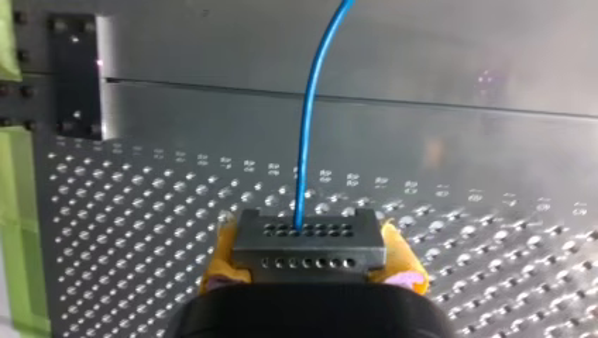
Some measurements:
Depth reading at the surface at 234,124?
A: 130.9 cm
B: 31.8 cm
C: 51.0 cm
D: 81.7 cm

B

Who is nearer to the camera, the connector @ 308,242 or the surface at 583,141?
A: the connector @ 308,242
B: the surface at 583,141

A

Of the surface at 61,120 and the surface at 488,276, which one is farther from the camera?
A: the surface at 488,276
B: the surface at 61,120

B

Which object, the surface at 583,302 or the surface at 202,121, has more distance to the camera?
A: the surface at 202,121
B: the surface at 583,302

A

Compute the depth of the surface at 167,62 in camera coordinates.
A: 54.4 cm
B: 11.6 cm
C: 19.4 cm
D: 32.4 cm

D

